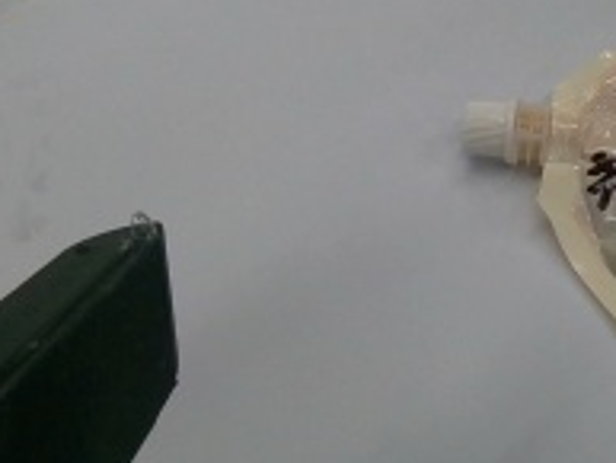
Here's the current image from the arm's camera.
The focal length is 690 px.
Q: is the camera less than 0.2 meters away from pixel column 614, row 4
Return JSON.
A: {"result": false}
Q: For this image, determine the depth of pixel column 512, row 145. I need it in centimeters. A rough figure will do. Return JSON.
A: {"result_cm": 21}
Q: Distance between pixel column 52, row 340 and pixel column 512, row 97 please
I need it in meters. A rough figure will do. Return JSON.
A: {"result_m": 0.20}
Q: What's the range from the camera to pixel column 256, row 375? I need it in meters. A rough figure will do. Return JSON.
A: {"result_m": 0.19}
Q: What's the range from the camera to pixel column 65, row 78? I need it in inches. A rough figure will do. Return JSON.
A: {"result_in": 12}
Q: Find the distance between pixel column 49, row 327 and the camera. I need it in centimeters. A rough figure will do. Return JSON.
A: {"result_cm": 7}
